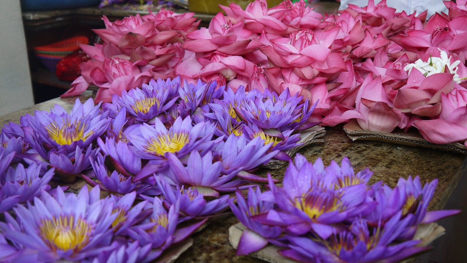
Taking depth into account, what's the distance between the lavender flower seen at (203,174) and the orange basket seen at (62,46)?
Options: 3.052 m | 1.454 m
1.454 m
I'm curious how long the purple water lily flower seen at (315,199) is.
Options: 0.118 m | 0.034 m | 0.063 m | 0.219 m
0.118 m
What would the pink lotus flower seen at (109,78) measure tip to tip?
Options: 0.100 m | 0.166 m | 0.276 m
0.166 m
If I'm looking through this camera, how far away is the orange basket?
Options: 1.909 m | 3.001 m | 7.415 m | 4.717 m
1.909 m
